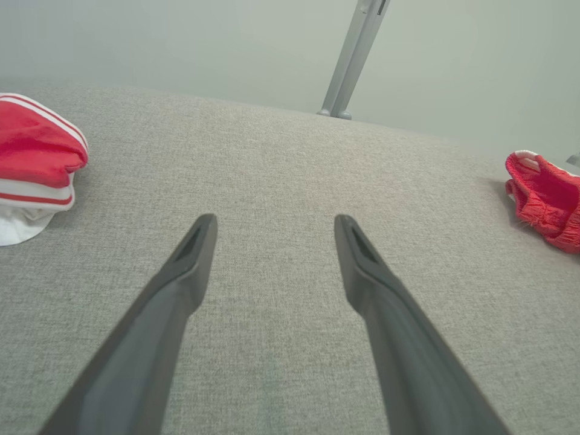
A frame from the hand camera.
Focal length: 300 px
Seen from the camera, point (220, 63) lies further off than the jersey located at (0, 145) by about seventeen inches.
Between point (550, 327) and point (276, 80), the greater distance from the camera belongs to point (276, 80).
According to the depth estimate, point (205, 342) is six inches from the camera.
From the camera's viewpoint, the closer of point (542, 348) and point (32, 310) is point (32, 310).
